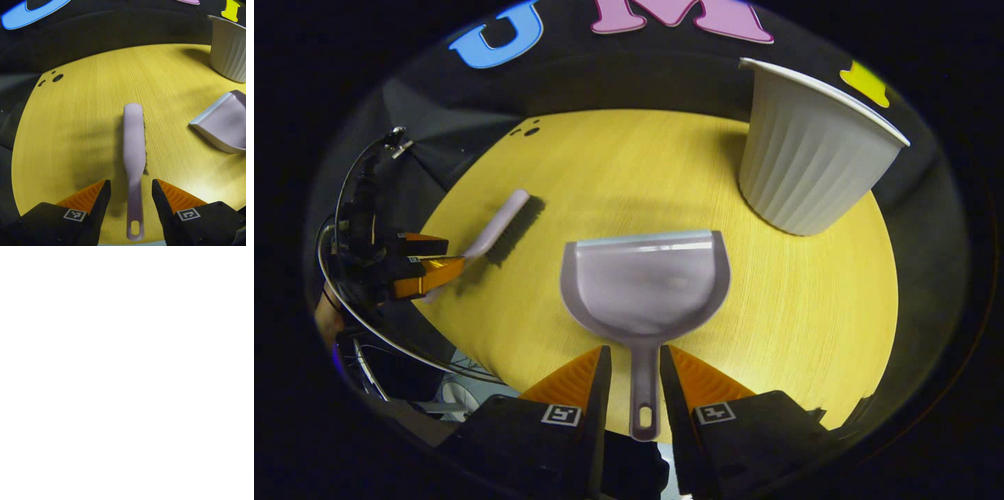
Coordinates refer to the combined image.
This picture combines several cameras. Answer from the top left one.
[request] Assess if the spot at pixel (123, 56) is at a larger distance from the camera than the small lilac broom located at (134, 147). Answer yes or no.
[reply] yes
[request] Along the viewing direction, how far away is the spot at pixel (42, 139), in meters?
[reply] 0.277
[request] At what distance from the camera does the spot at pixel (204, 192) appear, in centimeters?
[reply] 16.2
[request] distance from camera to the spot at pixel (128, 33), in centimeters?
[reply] 36.5
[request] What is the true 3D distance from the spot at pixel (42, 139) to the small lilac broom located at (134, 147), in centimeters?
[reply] 24.7
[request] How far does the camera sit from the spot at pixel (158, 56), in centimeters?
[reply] 40.5
